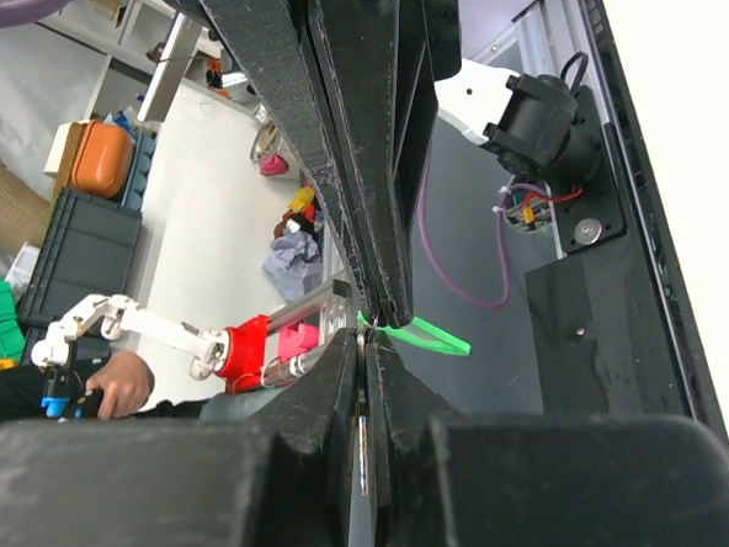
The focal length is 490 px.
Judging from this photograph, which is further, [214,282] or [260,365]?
[214,282]

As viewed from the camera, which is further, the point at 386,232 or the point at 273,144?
the point at 273,144

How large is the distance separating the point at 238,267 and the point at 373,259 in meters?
2.596

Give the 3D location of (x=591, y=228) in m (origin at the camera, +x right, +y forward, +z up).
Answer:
(0.239, 0.504, 0.047)

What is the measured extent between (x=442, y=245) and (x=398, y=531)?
650 mm

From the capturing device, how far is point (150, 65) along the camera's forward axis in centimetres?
293.5

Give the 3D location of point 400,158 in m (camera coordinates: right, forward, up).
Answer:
(0.011, 0.149, 0.035)

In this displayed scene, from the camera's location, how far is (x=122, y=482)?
31mm

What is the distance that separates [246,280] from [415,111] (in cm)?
256.3

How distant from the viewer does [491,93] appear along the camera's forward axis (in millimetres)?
447

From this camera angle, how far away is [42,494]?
1.20 inches

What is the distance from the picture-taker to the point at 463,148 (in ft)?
2.367

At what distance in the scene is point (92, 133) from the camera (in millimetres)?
2341

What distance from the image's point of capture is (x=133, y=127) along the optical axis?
2663 mm

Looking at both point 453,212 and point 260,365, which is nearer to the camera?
point 453,212

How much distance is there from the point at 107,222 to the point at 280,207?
1012 mm

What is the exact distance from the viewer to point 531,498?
3.0cm
